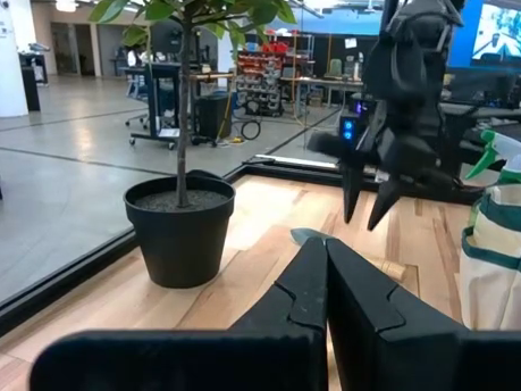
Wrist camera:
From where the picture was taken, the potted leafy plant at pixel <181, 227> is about 15.3 in away.
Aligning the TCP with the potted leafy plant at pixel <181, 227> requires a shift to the left.
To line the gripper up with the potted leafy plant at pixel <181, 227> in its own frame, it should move 5.0 in left and 4.5 in down.
